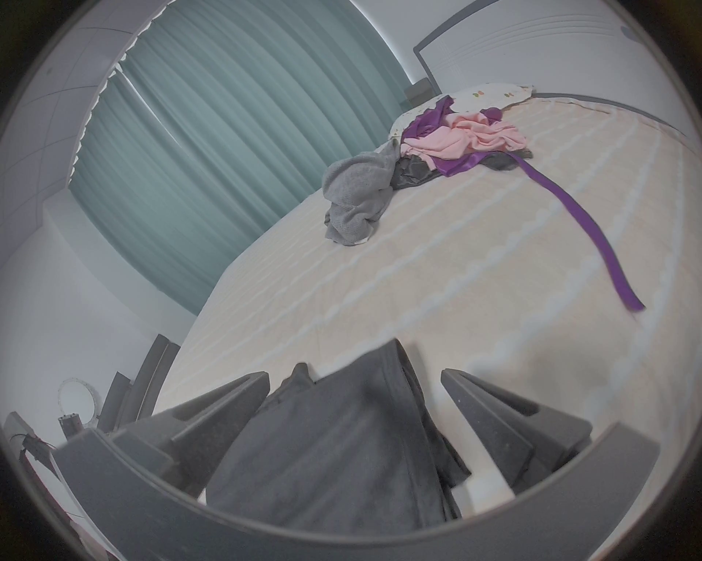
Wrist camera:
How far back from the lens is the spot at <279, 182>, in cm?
approximately 135.8 centimeters
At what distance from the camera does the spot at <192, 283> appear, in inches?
approximately 70.5 inches
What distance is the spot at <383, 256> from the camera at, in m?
approximately 0.268 meters
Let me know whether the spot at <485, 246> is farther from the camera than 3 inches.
yes
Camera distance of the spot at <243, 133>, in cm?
approximately 106.7 centimeters
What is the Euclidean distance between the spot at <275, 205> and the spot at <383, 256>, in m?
approximately 1.497 meters
